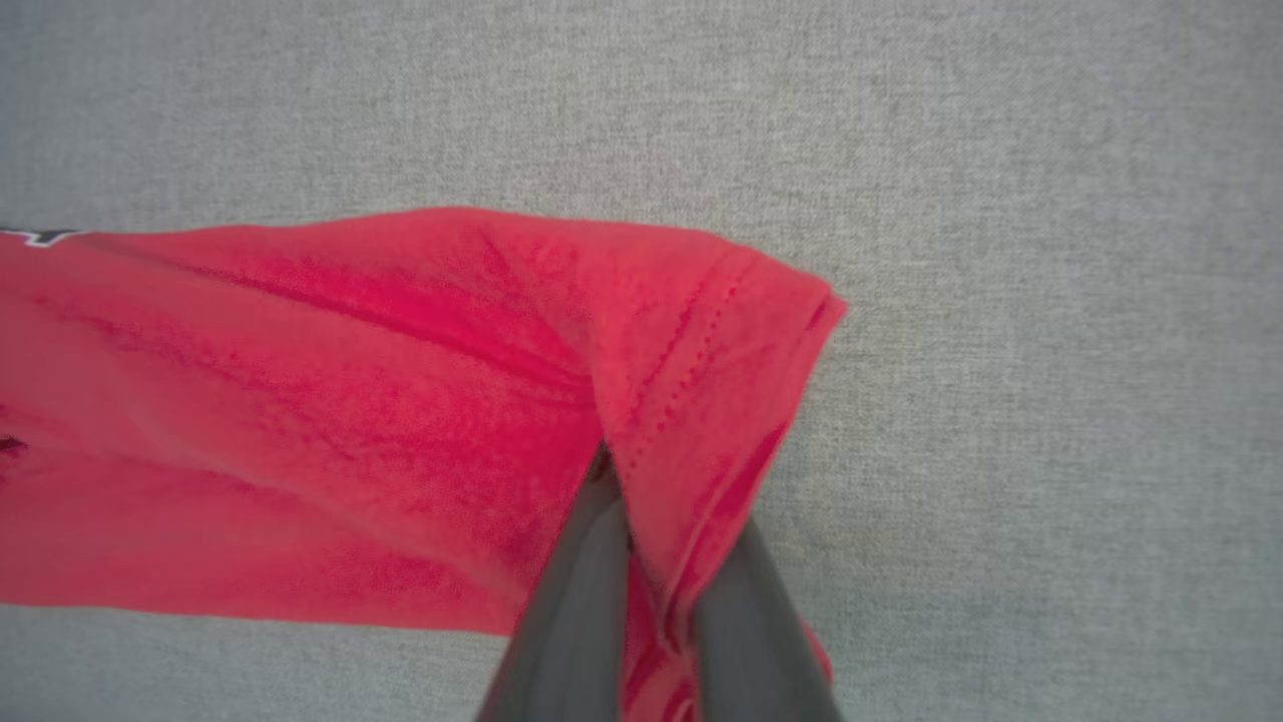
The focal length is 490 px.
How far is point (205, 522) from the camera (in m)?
0.154
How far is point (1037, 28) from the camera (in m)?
0.118
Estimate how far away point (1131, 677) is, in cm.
12.0
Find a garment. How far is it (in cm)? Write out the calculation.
Pixel: (314, 402)
Edge pixels: (355, 623), (433, 210)
Span in pixels = √((433 - 355)² + (623 - 210)²) = 420 px
True span ≈ 12.6 cm
Distance from the camera = focal length · true span / span in pixels = 490 · 12.6 / 420 = 14.7 cm
